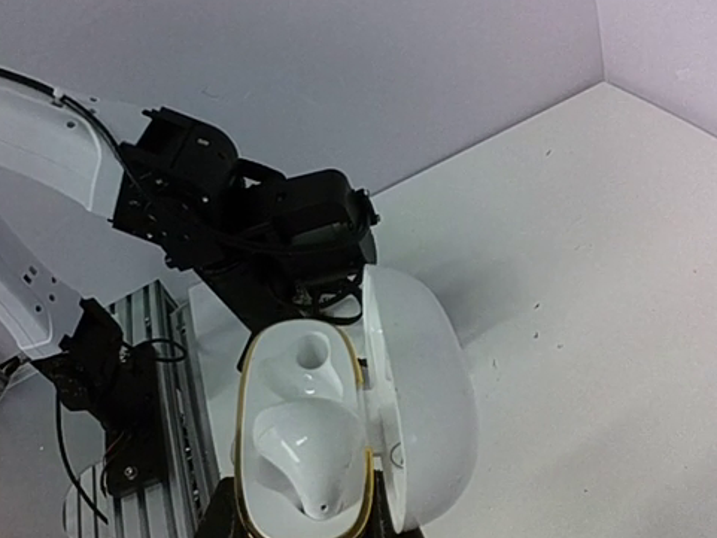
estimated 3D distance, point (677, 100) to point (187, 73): 65 centimetres
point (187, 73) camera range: 51 centimetres
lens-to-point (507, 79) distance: 66 centimetres
